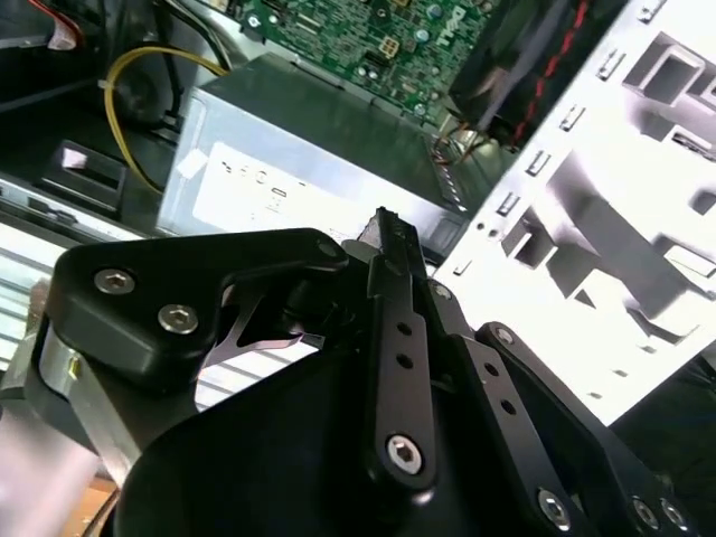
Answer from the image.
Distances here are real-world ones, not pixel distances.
Judging from the image, how far is the point at column 292, row 238 from the point at column 140, row 25? Roughly is fine. Reply in plain English.
I get 298 mm.
From where this photo was taken, how far away is the point at column 292, row 238? Roughly is fine. Reply in plain English.
114 mm.
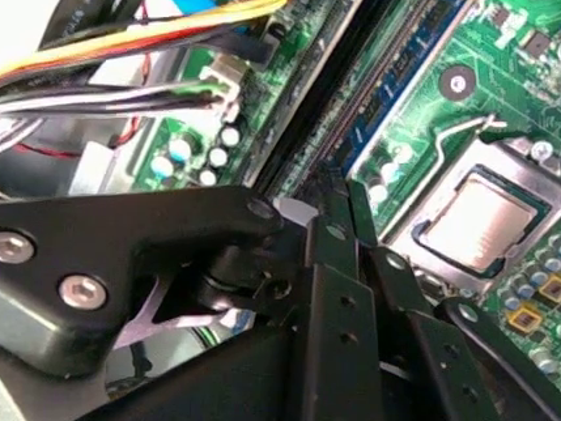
Judging from the image, how far is the point at column 0, row 411 from the point at column 538, row 5? Roughly is fine. Reply in plain English.
I get 171 mm.
From where this photo was taken, how far away is the point at column 538, row 5? Roughly is fine. Reply in plain English.
157 mm.
